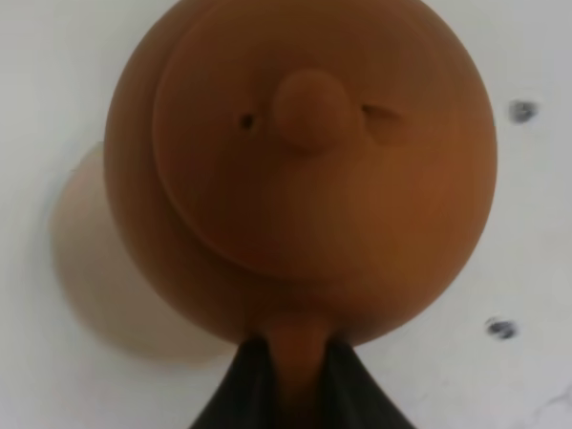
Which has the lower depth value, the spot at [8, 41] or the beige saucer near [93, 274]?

beige saucer near [93, 274]

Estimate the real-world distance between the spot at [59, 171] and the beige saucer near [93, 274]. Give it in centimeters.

4.6

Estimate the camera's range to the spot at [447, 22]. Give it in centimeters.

21.9

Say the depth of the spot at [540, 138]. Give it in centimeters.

20.2

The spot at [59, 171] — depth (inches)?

9.2

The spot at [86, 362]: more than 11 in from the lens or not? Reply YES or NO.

NO

